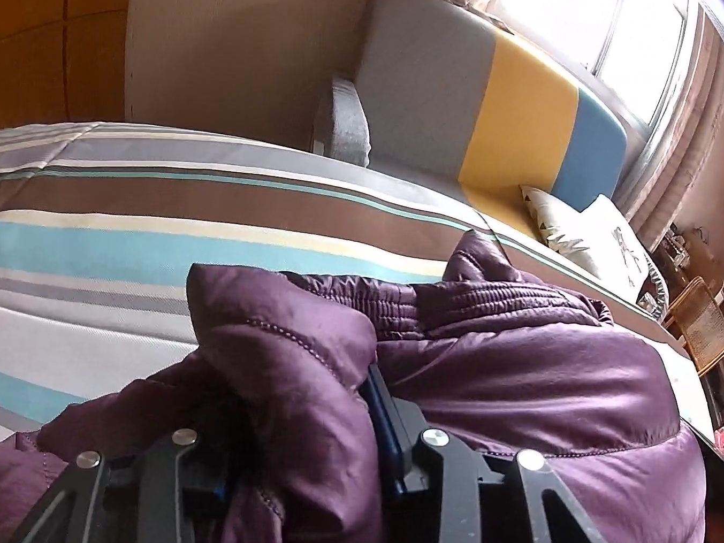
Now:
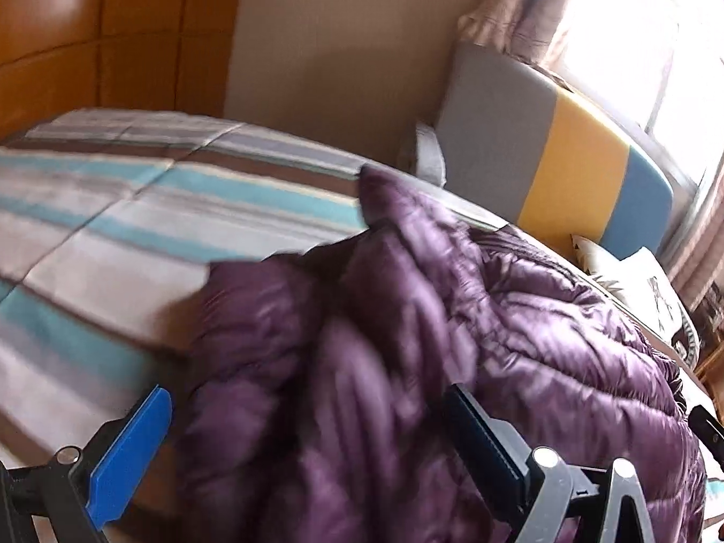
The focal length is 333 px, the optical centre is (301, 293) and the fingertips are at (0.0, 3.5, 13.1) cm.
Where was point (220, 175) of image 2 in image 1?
[42, 224]
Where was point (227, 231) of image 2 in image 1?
[30, 341]
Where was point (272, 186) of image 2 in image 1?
[104, 228]
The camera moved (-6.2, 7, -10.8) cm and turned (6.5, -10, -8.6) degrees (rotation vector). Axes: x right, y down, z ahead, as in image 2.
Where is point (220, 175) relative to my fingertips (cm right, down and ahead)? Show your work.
Same point in image 1: (42, 224)
Lens distortion: too large to triangulate
Depth by eye ≈ 32.7 cm
Right of the camera ≈ -8.5 cm
Down from the camera ≈ -12.4 cm
Offset = (right, down, depth) - fingertips = (-8.5, -12.4, 32.7) - (0.0, 3.5, 13.1) = (-8.5, -15.9, 19.6) cm
Between the fingers? no
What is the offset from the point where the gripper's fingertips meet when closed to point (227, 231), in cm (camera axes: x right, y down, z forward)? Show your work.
Same point in image 1: (30, 341)
Lens distortion: too large to triangulate
Depth by eye ≈ 25.6 cm
Right of the camera ≈ -5.8 cm
Down from the camera ≈ -4.9 cm
Offset = (right, down, depth) - fingertips = (-5.8, -4.9, 25.6) - (0.0, 3.5, 13.1) = (-5.8, -8.4, 12.5) cm
Between the fingers? no
